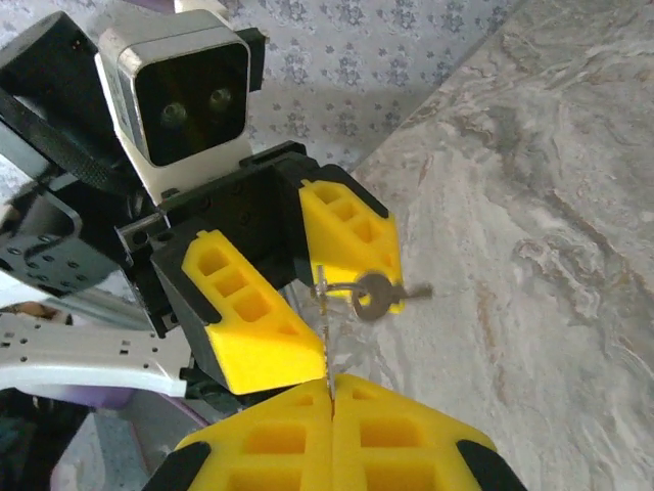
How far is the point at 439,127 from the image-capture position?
1.866 ft

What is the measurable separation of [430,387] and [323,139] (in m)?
0.440

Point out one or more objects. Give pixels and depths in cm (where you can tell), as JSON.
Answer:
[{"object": "table", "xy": [532, 205], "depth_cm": 42.1}, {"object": "small silver key", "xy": [373, 296]}]

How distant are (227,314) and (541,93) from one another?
506 millimetres

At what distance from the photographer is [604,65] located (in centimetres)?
43.9

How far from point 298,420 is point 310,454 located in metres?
0.011

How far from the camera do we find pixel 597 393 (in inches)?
12.26

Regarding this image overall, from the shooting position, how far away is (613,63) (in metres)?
0.433

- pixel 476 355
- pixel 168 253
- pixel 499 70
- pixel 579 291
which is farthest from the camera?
pixel 499 70

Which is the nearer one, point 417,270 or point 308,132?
point 417,270

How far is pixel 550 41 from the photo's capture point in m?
0.506

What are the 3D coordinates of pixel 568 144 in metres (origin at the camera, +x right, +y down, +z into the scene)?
(0.257, -0.108, 0.425)

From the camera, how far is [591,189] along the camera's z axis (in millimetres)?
388

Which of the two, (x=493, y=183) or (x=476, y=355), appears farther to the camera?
(x=493, y=183)

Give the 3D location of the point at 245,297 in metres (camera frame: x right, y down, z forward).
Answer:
(-0.025, 0.015, 0.118)

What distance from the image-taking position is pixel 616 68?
1.406 feet

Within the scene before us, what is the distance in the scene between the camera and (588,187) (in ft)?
1.279

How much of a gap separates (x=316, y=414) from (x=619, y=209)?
1.313 ft
